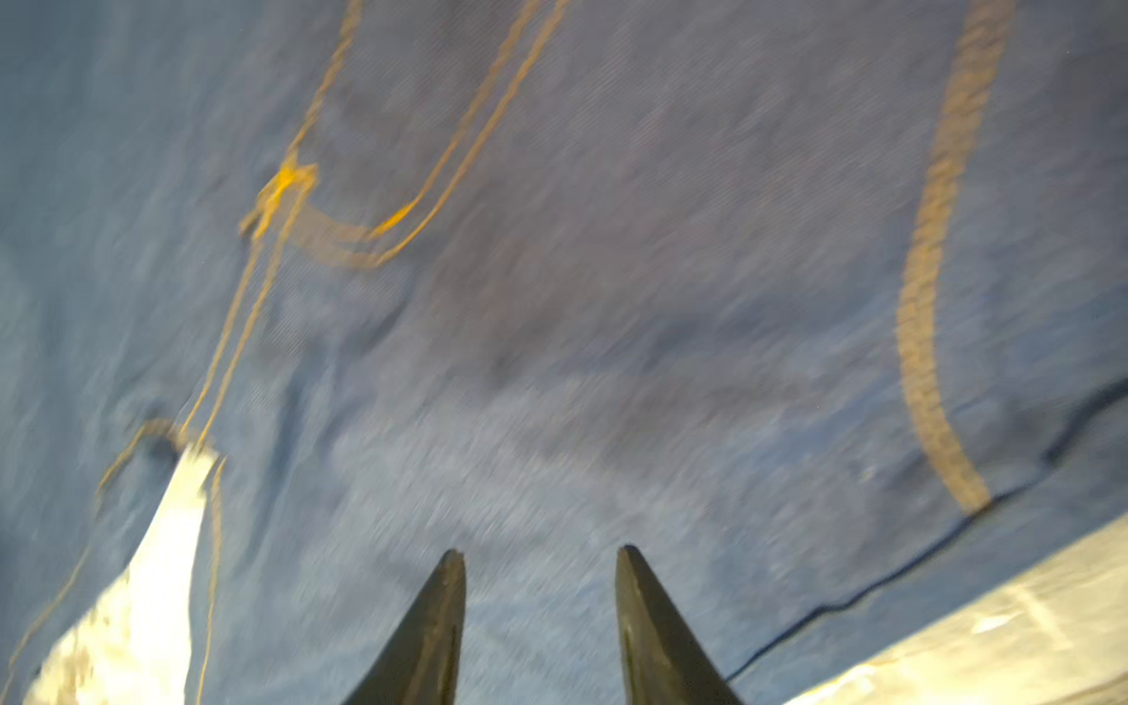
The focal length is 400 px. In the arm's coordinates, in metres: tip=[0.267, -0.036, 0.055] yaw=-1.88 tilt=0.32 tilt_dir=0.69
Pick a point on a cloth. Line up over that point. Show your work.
Cloth: pixel (613, 365)
Going straight down, the gripper lands at: (567, 464)
Error right in the image ≈ 0.013 m
Error up in the image ≈ 0.035 m
Image right, in the arm's axes = (cos(yaw), sin(yaw)) = (cos(-1.88), sin(-1.88)) = (-0.304, -0.953)
Image up, in the arm's axes = (-sin(yaw), cos(yaw)) = (0.953, -0.304)
Move = error right * image right + error up * image up = 0.013 * (-0.304, -0.953) + 0.035 * (0.953, -0.304) = (0.029, -0.023) m
Target = tip + move = (0.267, -0.036) + (0.029, -0.023) = (0.296, -0.059) m
Distance to move = sqrt(0.029^2 + (-0.023)^2) = 0.037 m
Lined up before moving (within 0.02 m)? 0.037 >= 0.02, so no
